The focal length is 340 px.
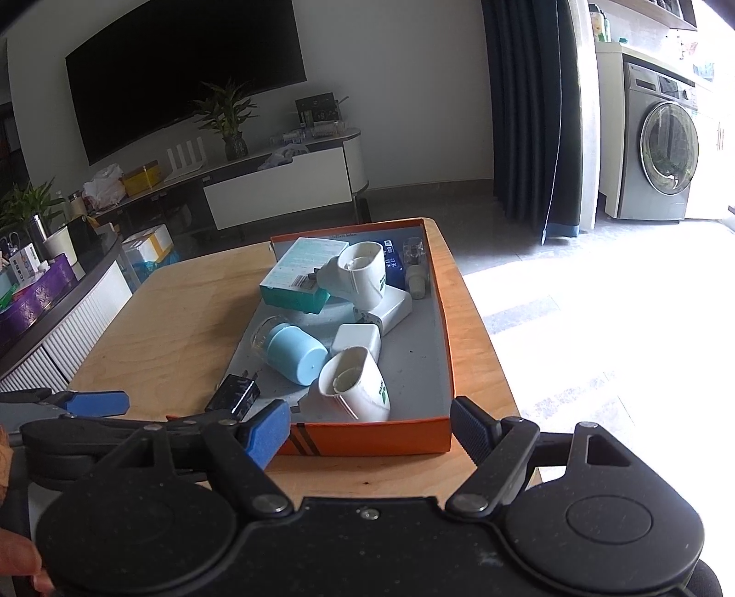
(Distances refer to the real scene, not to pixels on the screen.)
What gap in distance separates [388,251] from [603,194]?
1550 millimetres

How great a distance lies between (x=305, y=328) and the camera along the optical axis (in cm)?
37.4

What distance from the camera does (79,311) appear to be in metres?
0.578

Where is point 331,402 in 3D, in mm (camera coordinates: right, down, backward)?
(-26, 55, -233)

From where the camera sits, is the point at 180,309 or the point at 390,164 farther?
the point at 390,164

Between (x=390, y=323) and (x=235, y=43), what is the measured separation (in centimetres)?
160.3

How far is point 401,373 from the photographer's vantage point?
303 mm

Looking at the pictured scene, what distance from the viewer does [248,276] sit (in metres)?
0.502

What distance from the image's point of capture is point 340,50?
120.3cm

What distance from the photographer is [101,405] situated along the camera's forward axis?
0.587 feet

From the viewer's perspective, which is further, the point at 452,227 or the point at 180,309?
the point at 452,227

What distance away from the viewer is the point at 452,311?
0.364m

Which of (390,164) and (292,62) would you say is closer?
(292,62)

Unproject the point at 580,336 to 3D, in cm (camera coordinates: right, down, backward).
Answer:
(57.4, 3.7, -80.7)

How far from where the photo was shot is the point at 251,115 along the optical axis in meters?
1.372

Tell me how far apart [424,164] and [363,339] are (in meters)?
1.543

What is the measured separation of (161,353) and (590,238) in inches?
58.66

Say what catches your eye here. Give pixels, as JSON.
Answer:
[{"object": "small clear bottle", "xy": [415, 269]}]
